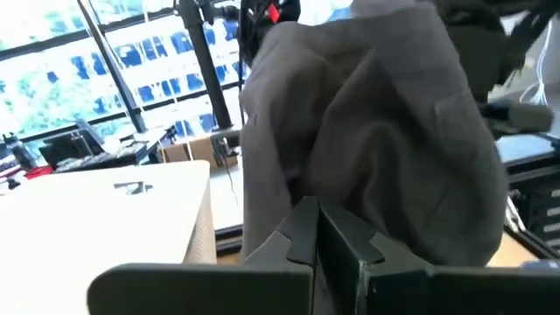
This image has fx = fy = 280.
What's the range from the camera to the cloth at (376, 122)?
114 millimetres
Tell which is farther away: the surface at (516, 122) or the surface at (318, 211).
The surface at (516, 122)
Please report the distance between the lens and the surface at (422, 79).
106 millimetres
